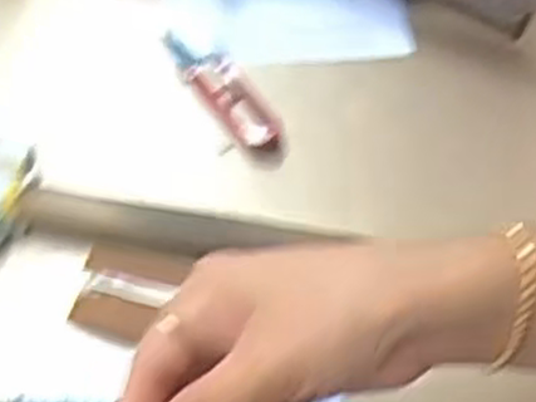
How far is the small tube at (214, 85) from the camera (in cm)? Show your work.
Edge pixels: (169, 30), (273, 153)
Real size ~ 9.1 cm
Size in the image = sqrt((273 - 169)**2 + (153 - 30)**2) = 161 px
Focal length ~ 930 px
Depth = focal length * real size / size in the image = 930 * 9.1 / 161 = 52.6 cm
